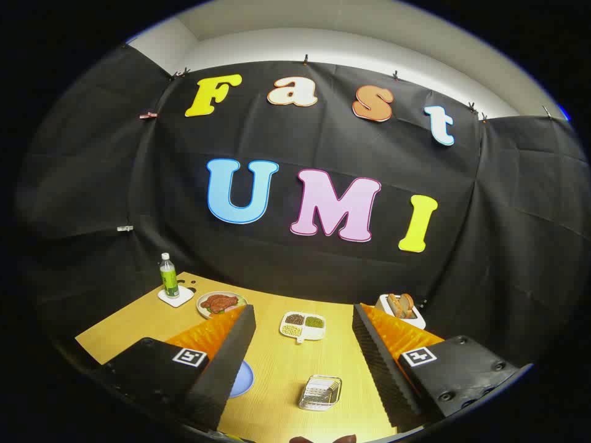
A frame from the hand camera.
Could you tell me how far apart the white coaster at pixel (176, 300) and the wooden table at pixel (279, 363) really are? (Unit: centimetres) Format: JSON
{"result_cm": 50.0}
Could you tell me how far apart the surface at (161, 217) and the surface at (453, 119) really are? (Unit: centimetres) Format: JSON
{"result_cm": 166.3}
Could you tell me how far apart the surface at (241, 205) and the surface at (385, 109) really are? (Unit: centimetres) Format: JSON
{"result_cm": 84.3}
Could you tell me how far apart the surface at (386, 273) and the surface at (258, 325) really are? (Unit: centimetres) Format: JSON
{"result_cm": 64.6}
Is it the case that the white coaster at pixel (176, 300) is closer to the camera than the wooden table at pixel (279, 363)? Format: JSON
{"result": false}
